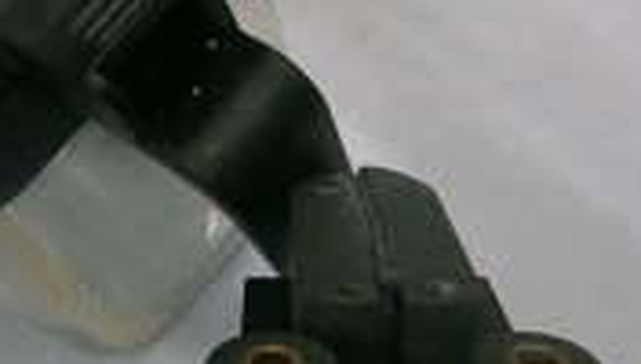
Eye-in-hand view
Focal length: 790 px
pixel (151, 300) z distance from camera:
15.8 cm
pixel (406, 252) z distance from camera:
8.5 cm
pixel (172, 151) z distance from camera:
8.4 cm
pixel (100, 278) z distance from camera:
14.4 cm
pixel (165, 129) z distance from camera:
8.5 cm
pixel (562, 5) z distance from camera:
18.3 cm
